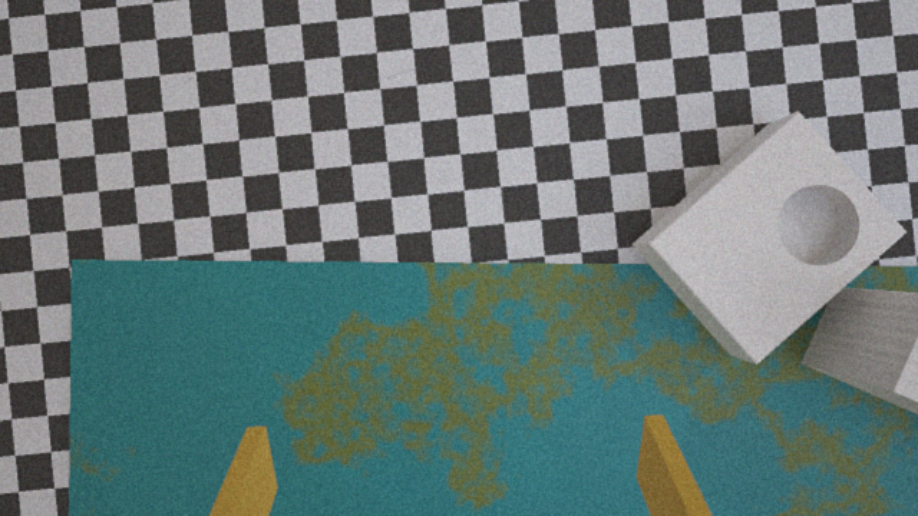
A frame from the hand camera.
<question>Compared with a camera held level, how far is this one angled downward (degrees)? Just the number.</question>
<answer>89</answer>
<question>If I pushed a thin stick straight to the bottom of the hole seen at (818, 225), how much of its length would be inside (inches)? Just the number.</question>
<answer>0.4</answer>
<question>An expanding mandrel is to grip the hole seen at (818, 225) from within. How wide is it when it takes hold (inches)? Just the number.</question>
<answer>1.1</answer>
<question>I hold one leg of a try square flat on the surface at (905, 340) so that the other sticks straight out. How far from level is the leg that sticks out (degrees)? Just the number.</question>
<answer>0</answer>
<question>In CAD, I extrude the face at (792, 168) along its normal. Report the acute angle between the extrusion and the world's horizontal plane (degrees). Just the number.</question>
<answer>90</answer>
